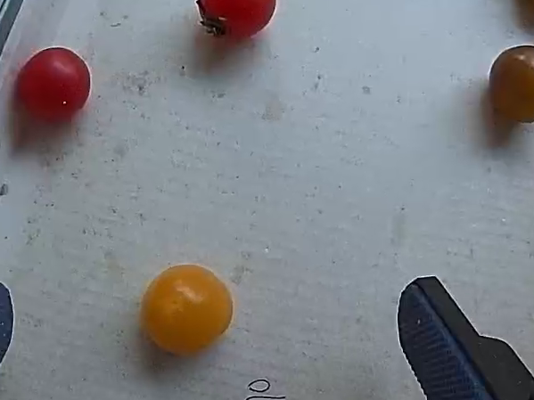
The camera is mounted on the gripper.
Q: Judging by the image, how wide do you think the yellow-orange cherry tomato at <187, 309> is? [cm]
A: ~2.2 centimetres
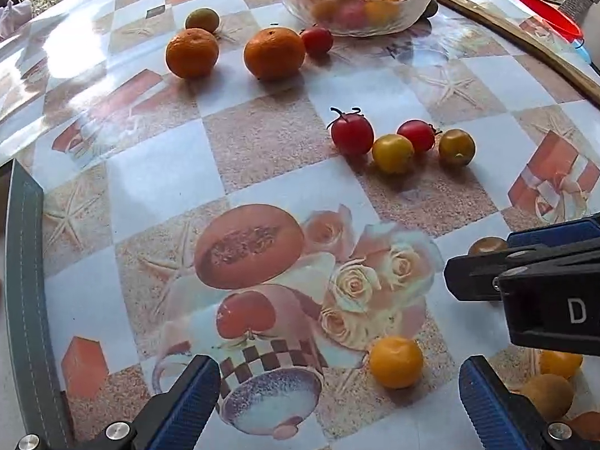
Q: Judging by the image, how wide do you think the yellow cherry tomato at <394, 153> is? [cm]
A: ~2.1 centimetres
